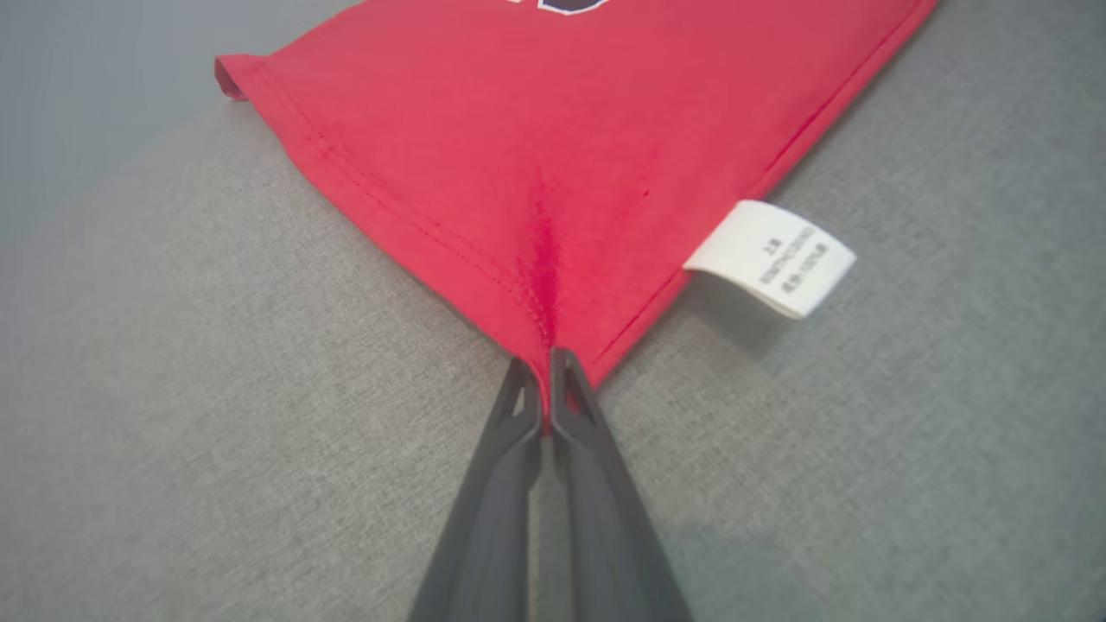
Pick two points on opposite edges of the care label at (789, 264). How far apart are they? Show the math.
Physical size ≈ 3.1 cm
Endpoints: (716, 230), (836, 286)
Size in pixels = √((836 - 716)² + (286 - 230)²) = 132 px
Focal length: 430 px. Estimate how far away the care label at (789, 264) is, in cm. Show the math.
Distance = focal length × physical size / size in pixels = 430 × 3.1 / 132 = 10.1 cm
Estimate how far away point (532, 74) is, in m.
0.173
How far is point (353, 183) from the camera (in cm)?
16.2
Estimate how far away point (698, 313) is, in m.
0.121
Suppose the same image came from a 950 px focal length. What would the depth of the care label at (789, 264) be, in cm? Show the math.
Distance = focal length × physical size / size in pixels = 950 × 3.1 / 132 = 22.3 cm
